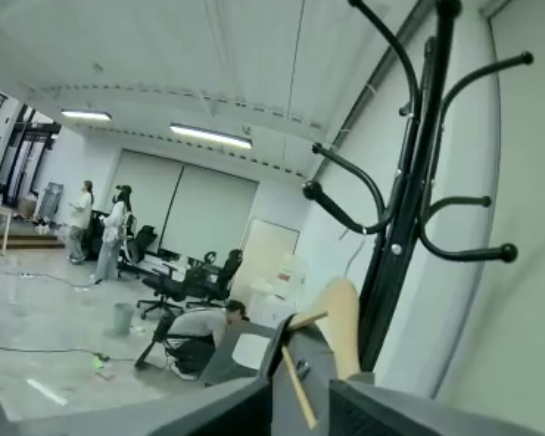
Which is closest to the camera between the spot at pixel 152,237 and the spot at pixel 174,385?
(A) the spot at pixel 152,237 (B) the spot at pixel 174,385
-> B
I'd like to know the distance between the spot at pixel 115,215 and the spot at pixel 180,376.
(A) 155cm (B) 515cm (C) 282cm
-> C
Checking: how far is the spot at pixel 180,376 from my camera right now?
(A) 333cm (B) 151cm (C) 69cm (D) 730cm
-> B
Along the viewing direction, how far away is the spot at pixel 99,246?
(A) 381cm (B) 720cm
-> A
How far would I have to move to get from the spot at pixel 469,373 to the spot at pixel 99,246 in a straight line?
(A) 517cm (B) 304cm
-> A
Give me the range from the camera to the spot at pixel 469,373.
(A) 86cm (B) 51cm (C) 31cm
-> C
